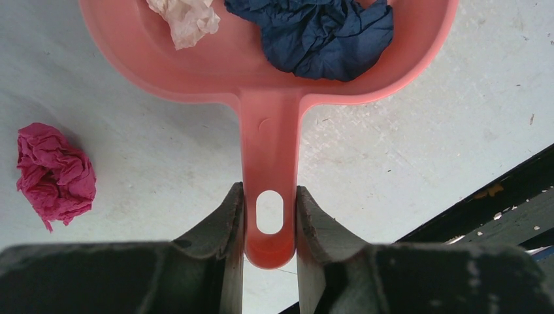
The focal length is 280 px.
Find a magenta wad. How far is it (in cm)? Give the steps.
Position in the image: (55, 173)
Edge pixels: (20, 128), (82, 213)
Size in pixels = √((82 - 20)² + (213 - 128)²) = 105 px
Physical size ≈ 5.6 cm
Depth = focal length × physical size / size in pixels = 280 × 5.6 / 105 = 14.9 cm
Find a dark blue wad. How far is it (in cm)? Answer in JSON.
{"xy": [320, 33], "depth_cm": 11.9}
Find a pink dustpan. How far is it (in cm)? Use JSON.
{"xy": [196, 72], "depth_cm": 13.6}
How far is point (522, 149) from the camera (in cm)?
16.9
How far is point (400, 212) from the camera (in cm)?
19.6
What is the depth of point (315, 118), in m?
0.158
